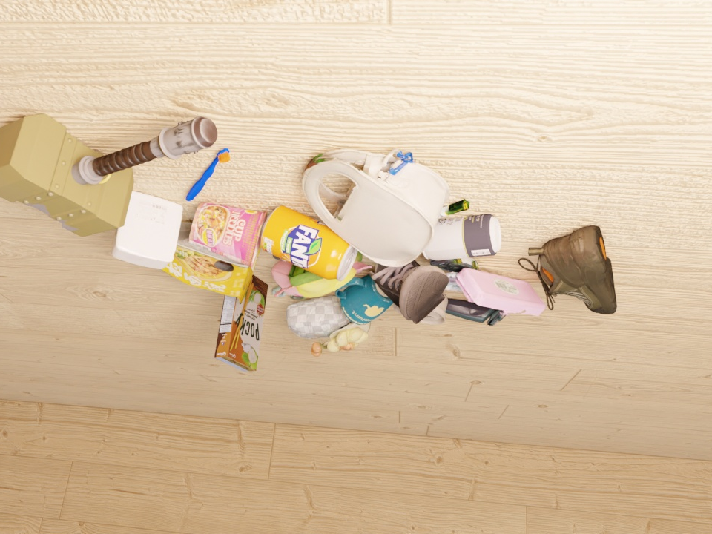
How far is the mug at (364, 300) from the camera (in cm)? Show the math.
Edge pixels: (344, 314), (378, 288)
Actual size: about 8.0 cm
Apparent size = sqrt((378 - 344)^2 + (314 - 288)^2) = 43 px
Focal length: about 680 px
Depth = focal length * actual size / apparent size = 680 * 8.0 / 43 = 126.5 cm
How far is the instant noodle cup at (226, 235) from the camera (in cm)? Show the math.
Edge pixels: (192, 222), (259, 240)
Actual size: about 11.3 cm
Apparent size = sqrt((259 - 192)^2 + (240 - 222)^2) = 69 px
Depth = focal length * actual size / apparent size = 680 * 11.3 / 69 = 111.4 cm
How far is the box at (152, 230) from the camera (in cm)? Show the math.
Edge pixels: (159, 197), (140, 266)
Actual size: about 11.7 cm
Apparent size = sqrt((159 - 140)^2 + (266 - 197)^2) = 72 px
Depth = focal length * actual size / apparent size = 680 * 11.7 / 72 = 110.5 cm
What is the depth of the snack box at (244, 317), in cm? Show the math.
Edge pixels: (254, 275), (239, 368)
Actual size: about 19.0 cm
Apparent size = sqrt((254 - 239)^2 + (368 - 275)^2) = 94 px
Depth = focal length * actual size / apparent size = 680 * 19.0 / 94 = 137.4 cm
